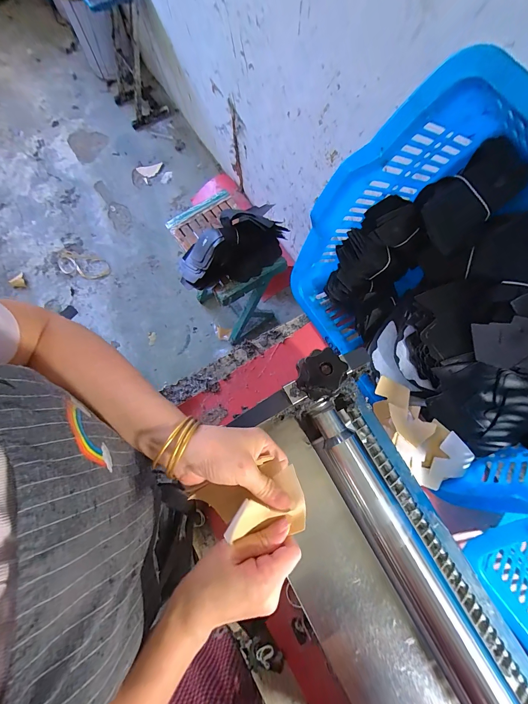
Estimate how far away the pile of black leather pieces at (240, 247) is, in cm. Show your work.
Opposite edges: (183, 255), (284, 237)
Real size ≈ 30.9 cm
Size in the image = √((284 − 183)² + (255 − 237)²) = 103 px
Focal length ≈ 290 px
Depth = focal length × real size / size in the image = 290 × 30.9 / 103 = 87.0 cm
